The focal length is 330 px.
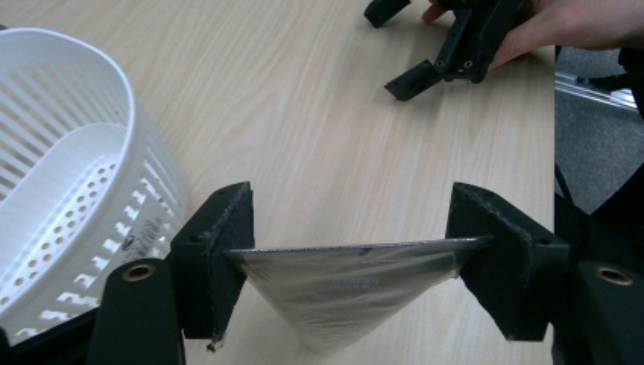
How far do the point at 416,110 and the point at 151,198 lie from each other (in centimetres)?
21.8

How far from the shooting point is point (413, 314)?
208 millimetres

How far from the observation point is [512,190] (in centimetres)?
25.1

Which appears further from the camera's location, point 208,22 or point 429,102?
point 208,22

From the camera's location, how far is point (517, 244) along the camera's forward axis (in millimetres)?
69

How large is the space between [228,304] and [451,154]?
0.231 metres

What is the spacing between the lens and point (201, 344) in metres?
0.195

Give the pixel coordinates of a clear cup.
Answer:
(342, 294)

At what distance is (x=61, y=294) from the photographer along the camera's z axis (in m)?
0.127

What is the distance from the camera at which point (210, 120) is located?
0.888ft

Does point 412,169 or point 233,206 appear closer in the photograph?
point 233,206

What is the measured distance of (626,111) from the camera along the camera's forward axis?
1.125 m

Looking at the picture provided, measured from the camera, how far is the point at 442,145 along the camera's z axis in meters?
0.269

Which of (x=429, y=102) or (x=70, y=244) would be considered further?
(x=429, y=102)

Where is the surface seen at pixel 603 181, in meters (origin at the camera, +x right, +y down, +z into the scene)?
(0.863, -0.003, 1.002)

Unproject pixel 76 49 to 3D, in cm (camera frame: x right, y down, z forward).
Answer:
(-12.6, -6.8, 16.8)

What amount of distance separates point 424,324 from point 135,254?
6.70 inches

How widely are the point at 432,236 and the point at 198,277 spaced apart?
0.640 ft
